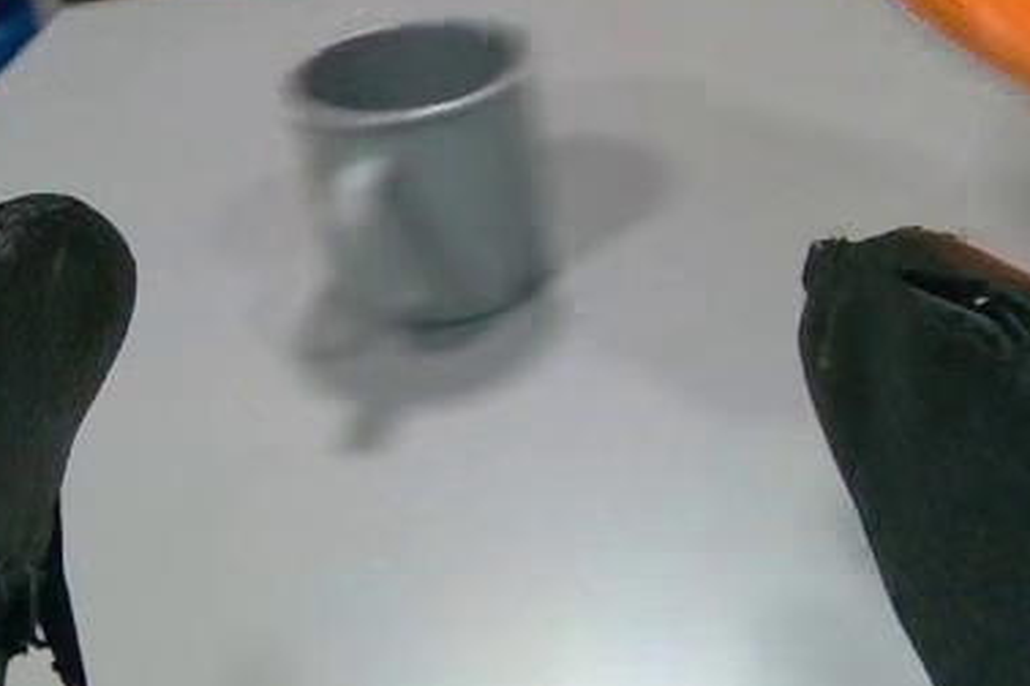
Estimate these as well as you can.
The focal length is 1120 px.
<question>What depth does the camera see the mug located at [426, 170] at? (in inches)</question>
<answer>13 in</answer>
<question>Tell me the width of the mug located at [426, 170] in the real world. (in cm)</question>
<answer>7 cm</answer>
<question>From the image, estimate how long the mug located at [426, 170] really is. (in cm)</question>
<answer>10 cm</answer>
